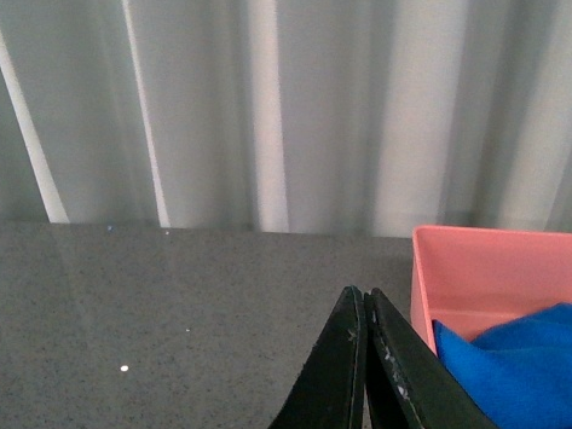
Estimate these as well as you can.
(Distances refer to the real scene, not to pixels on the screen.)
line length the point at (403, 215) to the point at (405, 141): 11 cm
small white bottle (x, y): No small white bottle visible
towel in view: Yes
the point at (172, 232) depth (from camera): 68 cm
